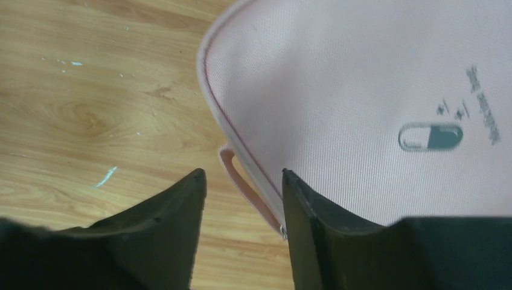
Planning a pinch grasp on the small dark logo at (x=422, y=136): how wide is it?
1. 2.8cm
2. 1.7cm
2
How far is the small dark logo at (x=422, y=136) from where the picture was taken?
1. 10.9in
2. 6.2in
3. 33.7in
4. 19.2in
2
